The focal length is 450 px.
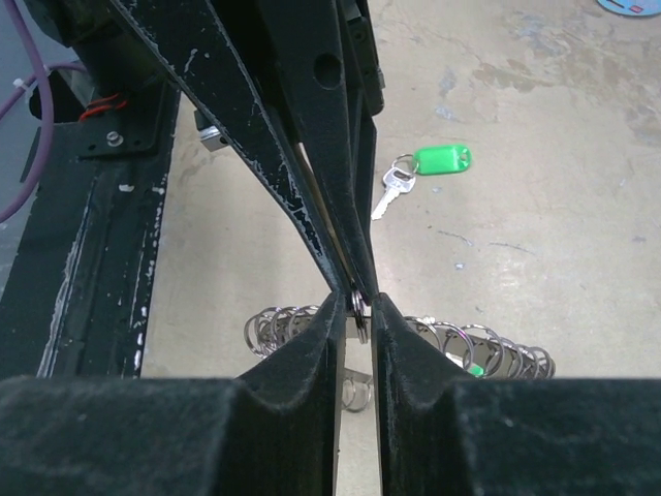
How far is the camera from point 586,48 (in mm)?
422

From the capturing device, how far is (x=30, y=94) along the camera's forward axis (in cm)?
46.0

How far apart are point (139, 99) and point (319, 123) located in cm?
36.3

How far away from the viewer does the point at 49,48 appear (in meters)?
0.495

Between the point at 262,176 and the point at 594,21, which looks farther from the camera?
the point at 594,21

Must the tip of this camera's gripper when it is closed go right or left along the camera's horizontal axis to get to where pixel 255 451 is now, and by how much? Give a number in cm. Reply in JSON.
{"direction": "left", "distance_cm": 1.7}

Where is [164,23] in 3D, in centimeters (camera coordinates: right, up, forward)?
(-4.1, 5.6, 11.5)

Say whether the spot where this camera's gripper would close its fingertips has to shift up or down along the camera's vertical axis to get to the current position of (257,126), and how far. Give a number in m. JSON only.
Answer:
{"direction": "up", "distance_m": 0.053}

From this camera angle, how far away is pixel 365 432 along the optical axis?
0.902ft

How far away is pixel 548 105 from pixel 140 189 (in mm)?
365

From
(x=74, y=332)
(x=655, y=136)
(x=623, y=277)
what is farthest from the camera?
(x=655, y=136)

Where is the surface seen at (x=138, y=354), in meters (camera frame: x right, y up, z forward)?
(-0.132, -0.074, 0.317)

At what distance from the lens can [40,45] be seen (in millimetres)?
497

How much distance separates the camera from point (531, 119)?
385 millimetres

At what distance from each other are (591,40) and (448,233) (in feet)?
0.891

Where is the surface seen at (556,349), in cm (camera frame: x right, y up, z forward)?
(15.0, -6.8, 28.5)

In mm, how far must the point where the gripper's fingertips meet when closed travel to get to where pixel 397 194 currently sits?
224

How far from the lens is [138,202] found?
384mm

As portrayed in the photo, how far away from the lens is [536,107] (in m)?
0.390

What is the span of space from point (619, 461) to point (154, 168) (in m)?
0.417

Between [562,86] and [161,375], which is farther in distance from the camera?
[562,86]

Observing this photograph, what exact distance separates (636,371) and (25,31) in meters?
0.487

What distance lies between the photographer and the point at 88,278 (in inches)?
13.75

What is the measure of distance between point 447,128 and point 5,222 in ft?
1.237

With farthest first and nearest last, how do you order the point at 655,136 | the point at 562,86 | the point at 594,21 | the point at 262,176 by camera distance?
the point at 594,21, the point at 562,86, the point at 655,136, the point at 262,176

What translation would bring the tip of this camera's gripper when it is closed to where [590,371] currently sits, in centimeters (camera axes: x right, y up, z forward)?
(15.9, -6.2, 12.6)
